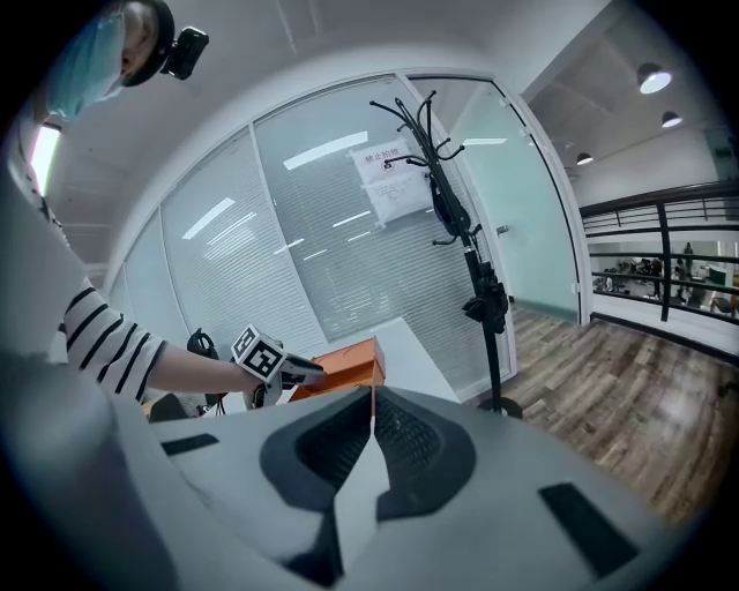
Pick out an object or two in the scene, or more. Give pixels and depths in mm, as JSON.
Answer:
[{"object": "box", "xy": [348, 363], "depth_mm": 473}]

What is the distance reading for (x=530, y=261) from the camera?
1415 mm

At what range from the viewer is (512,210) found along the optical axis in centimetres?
129.4

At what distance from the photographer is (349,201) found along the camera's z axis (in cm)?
87.2

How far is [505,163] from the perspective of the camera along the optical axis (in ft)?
3.360

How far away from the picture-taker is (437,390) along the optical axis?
1.083ft

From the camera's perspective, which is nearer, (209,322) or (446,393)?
(446,393)

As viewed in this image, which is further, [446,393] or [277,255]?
[277,255]

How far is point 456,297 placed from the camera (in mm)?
943

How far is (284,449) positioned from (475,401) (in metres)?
1.377

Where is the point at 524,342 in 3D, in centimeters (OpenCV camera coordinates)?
(141.9, 40.4, 127.7)

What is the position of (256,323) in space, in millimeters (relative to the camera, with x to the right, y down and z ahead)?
(-708, 157, 967)

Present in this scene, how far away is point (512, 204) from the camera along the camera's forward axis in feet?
4.099

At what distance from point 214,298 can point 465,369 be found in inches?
68.95

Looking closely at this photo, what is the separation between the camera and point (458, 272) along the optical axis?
36.33 inches

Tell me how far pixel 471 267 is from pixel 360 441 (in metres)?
0.730

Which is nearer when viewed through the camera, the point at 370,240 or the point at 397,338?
the point at 397,338

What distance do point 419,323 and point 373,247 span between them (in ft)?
1.628
